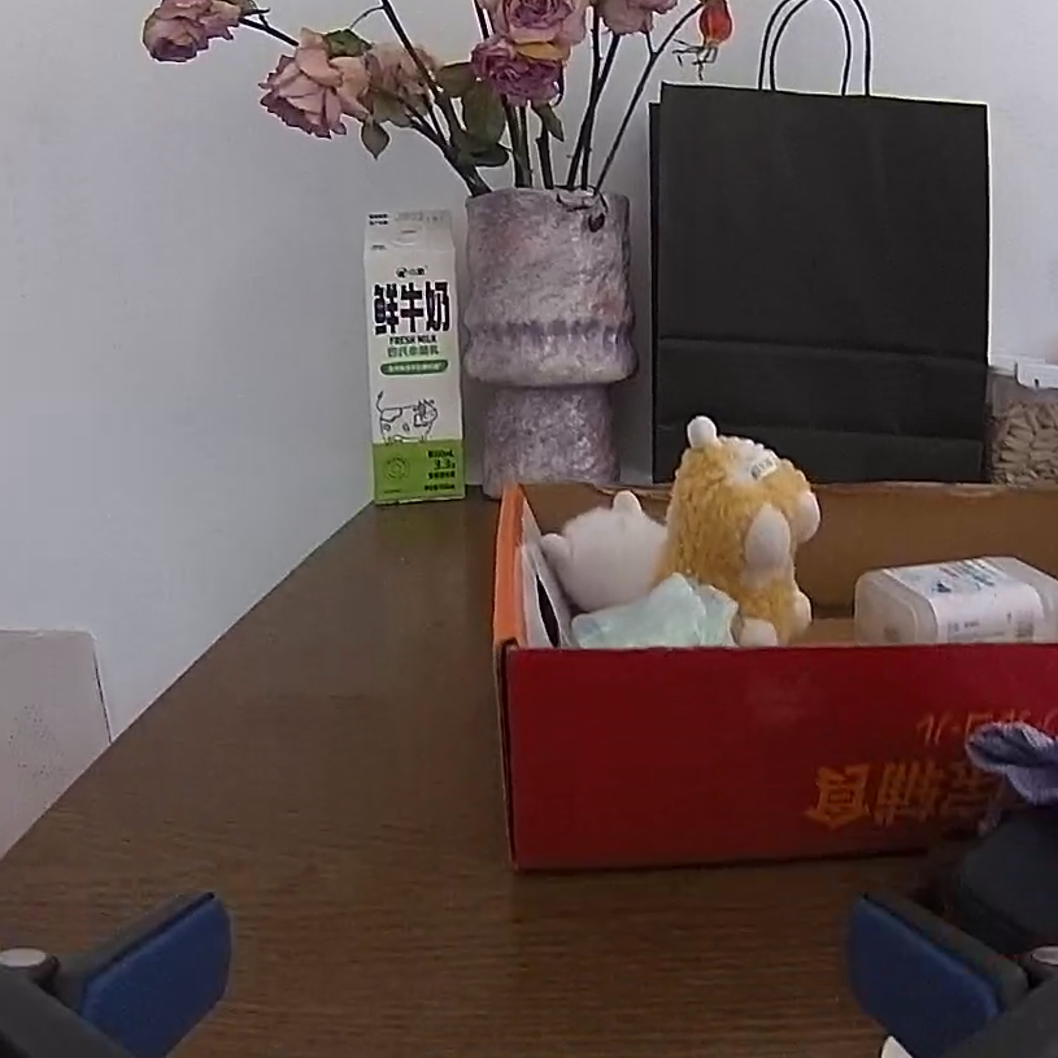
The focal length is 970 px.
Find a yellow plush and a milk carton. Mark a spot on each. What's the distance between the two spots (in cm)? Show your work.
Yellow plush: at (745, 503), depth: about 35.8 cm
Milk carton: at (414, 332), depth: about 71.9 cm
Gap across the image: about 26.1 cm
Depth gap = 71.9 - 35.8 = 36.1 cm
Straight-line distance = sqrt(gap across the image^2 + depth gap^2) = sqrt(26.1^2 + 36.1^2) = 44.5 cm
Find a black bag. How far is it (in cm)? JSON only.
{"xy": [818, 244], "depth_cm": 65.2}
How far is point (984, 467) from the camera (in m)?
0.712
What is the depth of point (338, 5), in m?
0.707
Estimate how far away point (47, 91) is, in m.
0.748
